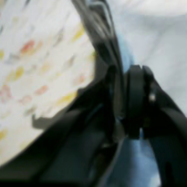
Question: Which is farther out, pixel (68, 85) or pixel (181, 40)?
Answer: Pixel (68, 85) sits farther back.

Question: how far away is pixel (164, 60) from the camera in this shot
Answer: Around 16.1cm.

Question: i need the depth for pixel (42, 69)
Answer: Depth: 21.2cm.

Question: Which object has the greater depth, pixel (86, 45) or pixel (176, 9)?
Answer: That would be pixel (86, 45).

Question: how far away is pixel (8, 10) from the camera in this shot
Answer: Its depth is about 23.7cm.

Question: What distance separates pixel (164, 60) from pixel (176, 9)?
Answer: It's about 5.4cm.

